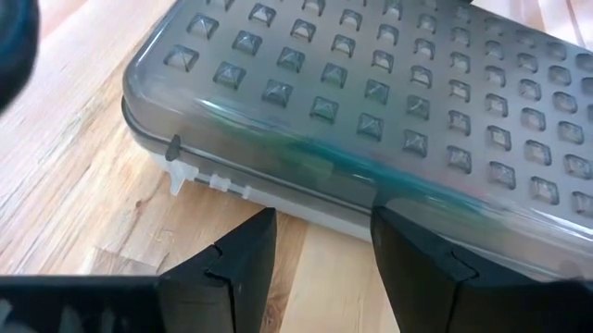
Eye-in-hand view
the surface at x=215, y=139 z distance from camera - 10.3 centimetres
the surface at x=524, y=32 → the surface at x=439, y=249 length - 14.6 centimetres
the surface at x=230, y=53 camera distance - 10.9 centimetres
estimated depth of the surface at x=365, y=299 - 14.1 centimetres
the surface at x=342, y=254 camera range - 14.9 centimetres
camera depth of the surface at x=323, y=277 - 14.2 centimetres
